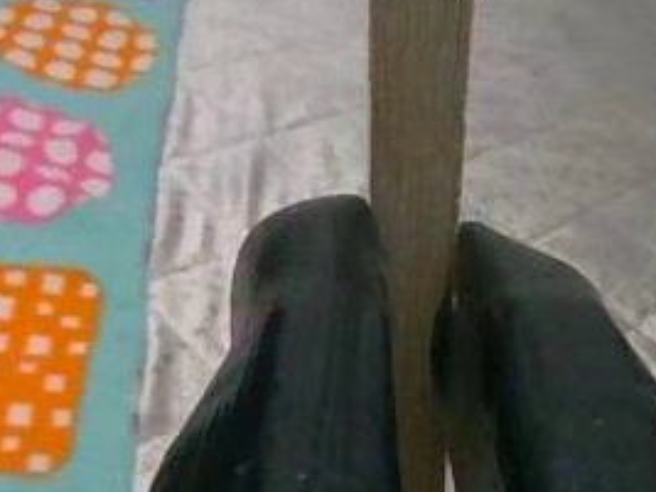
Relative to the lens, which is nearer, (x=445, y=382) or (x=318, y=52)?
(x=445, y=382)

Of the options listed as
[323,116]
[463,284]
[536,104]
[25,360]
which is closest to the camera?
[463,284]

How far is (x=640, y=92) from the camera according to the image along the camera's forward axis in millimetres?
1004

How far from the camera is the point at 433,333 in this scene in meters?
0.097

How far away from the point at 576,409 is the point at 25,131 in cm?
62.7

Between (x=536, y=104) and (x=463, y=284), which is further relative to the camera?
(x=536, y=104)

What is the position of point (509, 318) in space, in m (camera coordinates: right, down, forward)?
(0.014, 0.006, 0.078)

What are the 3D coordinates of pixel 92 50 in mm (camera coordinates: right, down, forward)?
(-178, -147, 751)

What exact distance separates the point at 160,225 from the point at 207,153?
0.295 feet

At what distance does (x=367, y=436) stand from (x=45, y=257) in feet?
1.746

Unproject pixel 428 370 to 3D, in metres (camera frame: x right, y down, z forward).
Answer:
(0.010, 0.012, 0.099)

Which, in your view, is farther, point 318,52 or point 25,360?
point 318,52

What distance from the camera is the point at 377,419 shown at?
66 mm

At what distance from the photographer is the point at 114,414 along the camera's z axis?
0.503 metres

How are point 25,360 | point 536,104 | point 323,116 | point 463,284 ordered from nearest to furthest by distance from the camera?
1. point 463,284
2. point 25,360
3. point 323,116
4. point 536,104

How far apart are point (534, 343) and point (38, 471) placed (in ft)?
1.414

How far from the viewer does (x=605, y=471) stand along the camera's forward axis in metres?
0.065

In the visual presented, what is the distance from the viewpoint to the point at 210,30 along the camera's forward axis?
0.830m

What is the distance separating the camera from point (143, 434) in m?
0.501

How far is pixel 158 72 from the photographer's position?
2.479 ft

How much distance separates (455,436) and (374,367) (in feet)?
0.066

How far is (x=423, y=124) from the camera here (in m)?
0.092

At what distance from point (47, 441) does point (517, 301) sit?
43.6 cm
